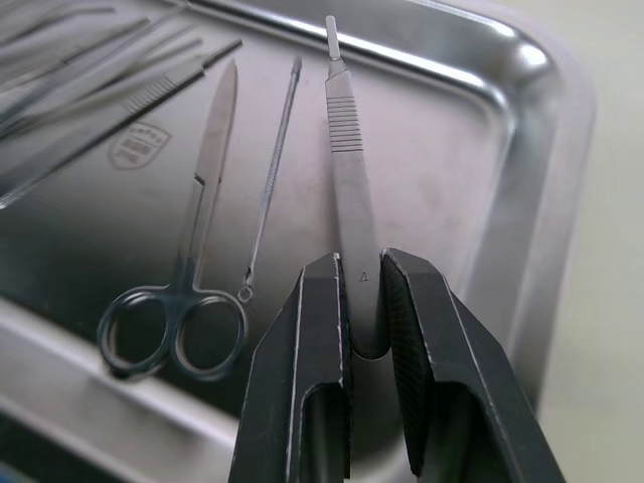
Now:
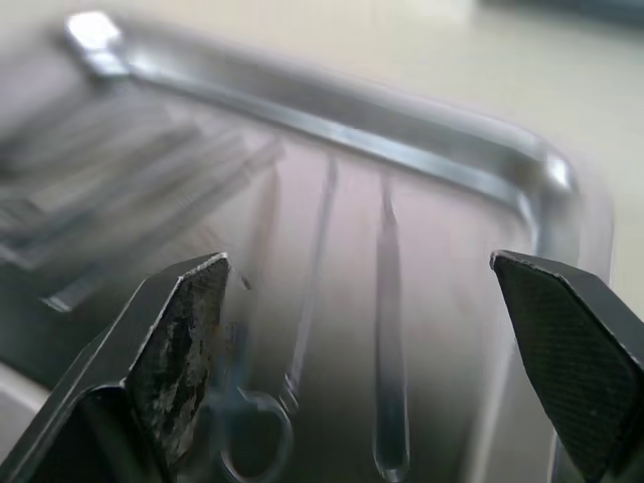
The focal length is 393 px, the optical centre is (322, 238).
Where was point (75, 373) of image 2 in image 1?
on the gripper
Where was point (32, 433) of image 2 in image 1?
on the gripper
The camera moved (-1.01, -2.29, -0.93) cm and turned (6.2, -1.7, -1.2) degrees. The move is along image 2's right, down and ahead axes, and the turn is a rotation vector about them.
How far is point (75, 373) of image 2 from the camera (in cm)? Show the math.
In image 1: it moves with the camera, so can't triangulate
Estimated depth: about 5.7 cm
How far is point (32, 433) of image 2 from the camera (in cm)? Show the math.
In image 1: it moves with the camera, so can't triangulate
Estimated depth: about 5.2 cm
